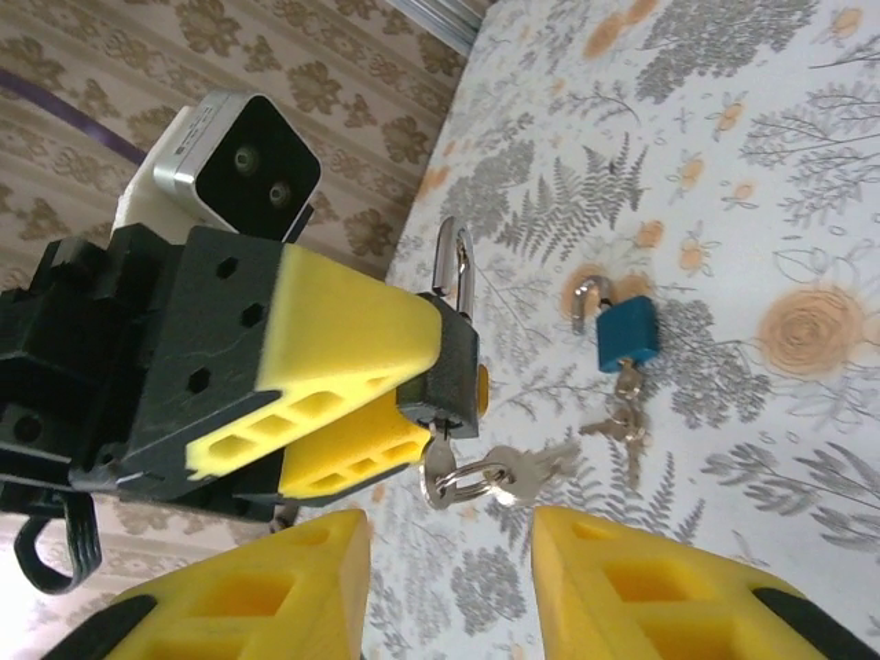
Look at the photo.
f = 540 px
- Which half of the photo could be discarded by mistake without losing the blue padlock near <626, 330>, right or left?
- left
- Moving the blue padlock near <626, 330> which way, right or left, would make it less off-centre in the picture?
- left
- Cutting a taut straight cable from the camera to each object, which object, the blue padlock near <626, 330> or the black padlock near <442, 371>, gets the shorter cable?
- the black padlock
